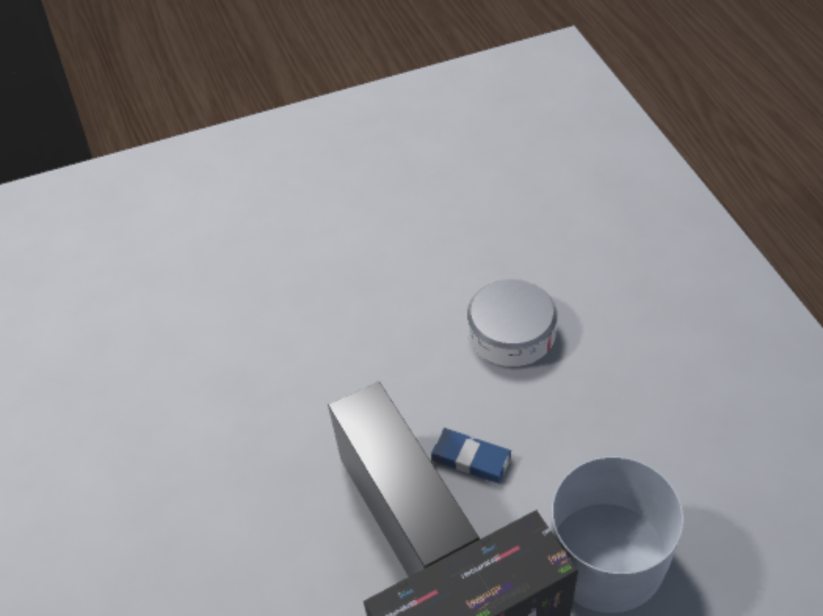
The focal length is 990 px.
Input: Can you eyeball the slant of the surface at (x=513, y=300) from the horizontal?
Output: about 0 deg
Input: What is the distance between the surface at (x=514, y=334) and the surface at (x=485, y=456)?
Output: about 12 centimeters
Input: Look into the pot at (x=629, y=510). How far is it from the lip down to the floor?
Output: about 7 centimeters
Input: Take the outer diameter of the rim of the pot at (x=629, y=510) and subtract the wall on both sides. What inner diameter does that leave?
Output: about 10 centimeters
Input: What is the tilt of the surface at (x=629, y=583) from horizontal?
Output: about 90 deg
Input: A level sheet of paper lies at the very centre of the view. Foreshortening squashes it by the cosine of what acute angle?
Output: about 40 deg
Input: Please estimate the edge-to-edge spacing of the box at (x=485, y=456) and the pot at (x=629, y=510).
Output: about 6 centimeters
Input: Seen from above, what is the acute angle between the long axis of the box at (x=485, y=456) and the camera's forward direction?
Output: about 61 deg
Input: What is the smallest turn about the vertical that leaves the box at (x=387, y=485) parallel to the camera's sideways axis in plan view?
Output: about 62 deg
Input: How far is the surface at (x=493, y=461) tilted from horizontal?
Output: about 0 deg
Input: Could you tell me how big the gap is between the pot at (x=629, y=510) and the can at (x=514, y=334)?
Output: about 15 centimeters
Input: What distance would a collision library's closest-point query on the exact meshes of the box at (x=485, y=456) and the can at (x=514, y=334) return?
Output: about 9 centimeters
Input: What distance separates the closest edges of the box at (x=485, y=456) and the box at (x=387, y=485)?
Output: about 2 centimeters
